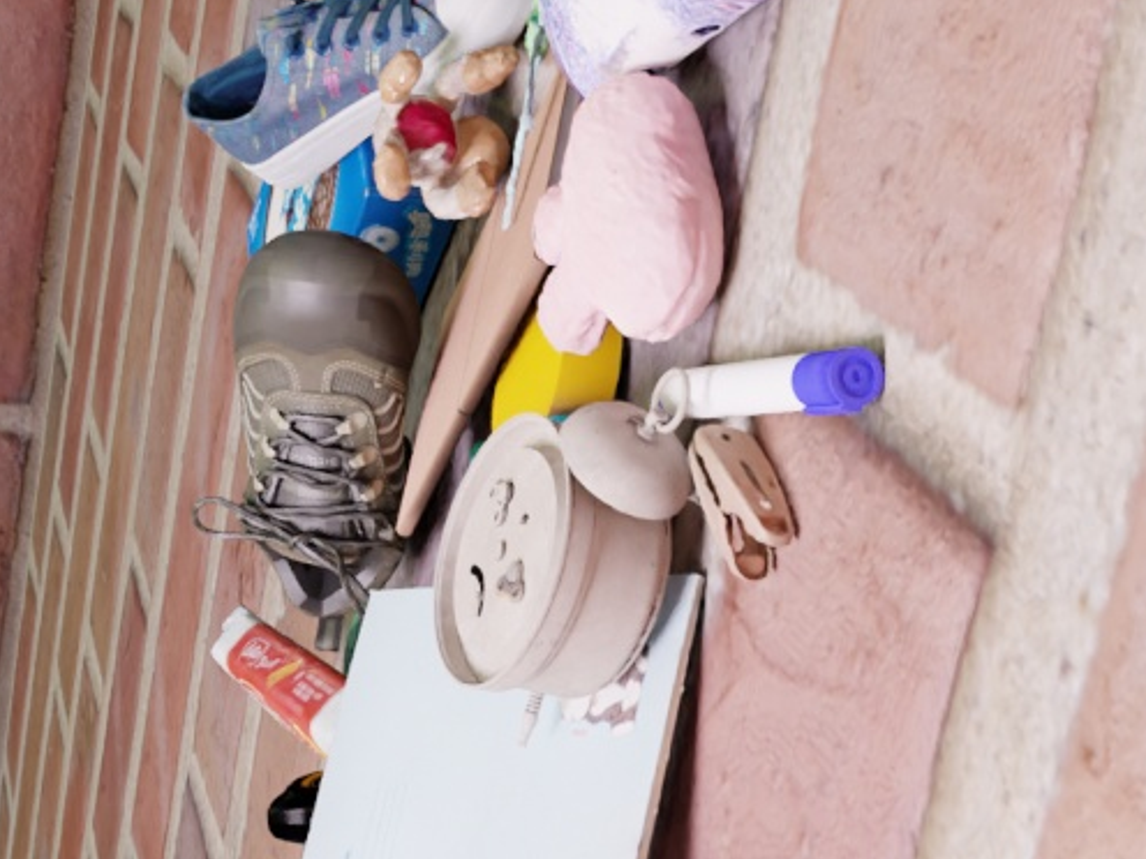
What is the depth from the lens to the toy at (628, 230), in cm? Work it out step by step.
Opposite edges: (630, 72), (630, 340)
Real size across the view ≈ 10.1 cm
Apparent size = 340 - 72 = 268 px
Focal length ≈ 2120 px
Depth = focal length × real size / apparent size = 2120 × 10.1 / 268 = 79.9 cm
